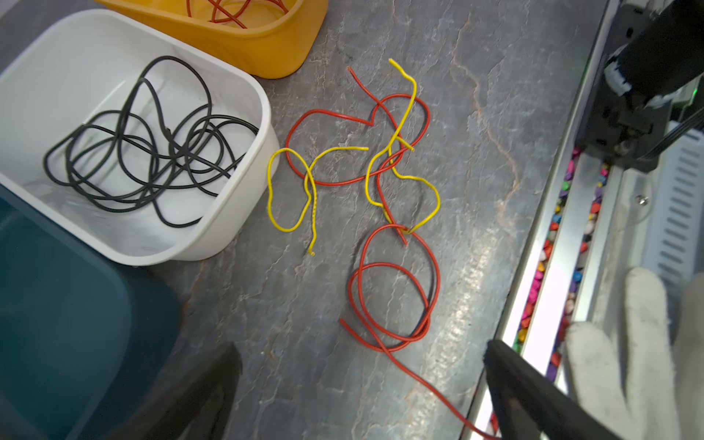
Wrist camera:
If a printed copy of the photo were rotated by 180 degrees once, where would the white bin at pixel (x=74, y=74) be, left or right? right
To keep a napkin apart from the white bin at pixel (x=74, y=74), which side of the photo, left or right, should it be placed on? right
